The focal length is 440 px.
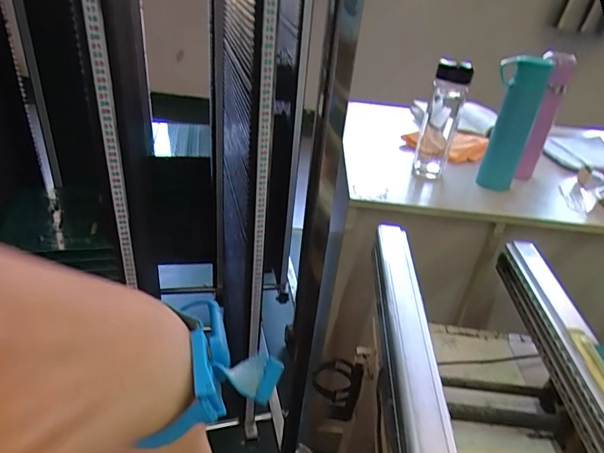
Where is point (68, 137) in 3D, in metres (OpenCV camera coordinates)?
(-0.424, -0.162, 0.799)

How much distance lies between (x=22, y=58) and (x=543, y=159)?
1.15m

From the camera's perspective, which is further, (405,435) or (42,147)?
(42,147)

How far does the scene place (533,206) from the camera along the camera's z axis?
3.393 ft

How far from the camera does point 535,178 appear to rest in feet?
3.43

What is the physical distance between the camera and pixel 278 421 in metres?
1.01

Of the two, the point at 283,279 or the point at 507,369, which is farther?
the point at 283,279

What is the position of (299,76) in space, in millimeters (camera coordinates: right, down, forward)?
(-5, -335, 987)

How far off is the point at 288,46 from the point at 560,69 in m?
0.60

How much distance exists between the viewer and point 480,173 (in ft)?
3.00

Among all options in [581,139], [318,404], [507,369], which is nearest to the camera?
[507,369]

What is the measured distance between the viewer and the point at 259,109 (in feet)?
2.00

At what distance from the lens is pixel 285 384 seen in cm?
104.3

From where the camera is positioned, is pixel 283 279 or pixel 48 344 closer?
pixel 48 344

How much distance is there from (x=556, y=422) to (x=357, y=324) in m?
0.45

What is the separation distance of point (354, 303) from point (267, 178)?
38.9 centimetres

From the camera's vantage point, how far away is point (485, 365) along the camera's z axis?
655mm

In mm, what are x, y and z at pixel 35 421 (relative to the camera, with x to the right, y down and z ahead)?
(-70, 51, 116)

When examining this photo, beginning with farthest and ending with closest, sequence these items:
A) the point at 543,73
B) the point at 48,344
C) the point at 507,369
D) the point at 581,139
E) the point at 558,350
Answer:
the point at 581,139 > the point at 543,73 > the point at 507,369 > the point at 558,350 > the point at 48,344

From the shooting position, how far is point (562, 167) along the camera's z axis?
109.7 centimetres

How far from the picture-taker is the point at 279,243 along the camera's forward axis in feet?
4.44

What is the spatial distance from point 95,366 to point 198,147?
1.43 m

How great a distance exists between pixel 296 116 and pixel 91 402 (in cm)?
95.9
